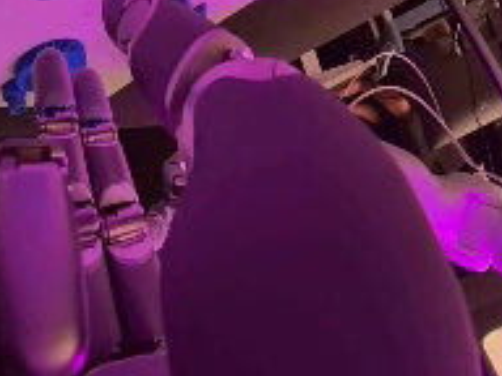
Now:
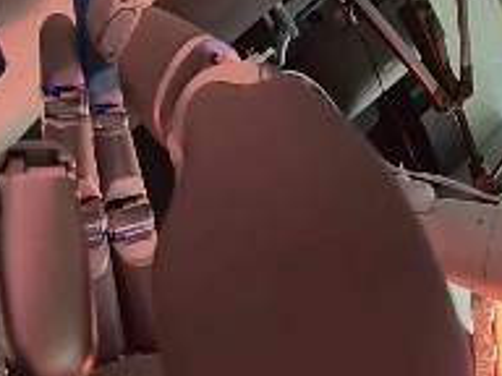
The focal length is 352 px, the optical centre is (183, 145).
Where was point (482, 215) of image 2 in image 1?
out of view
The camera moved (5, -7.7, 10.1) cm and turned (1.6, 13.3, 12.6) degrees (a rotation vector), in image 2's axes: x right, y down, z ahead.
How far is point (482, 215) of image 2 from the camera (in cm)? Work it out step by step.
Same point in image 1: out of view, so can't triangulate
Depth by eye ≈ 33.8 cm
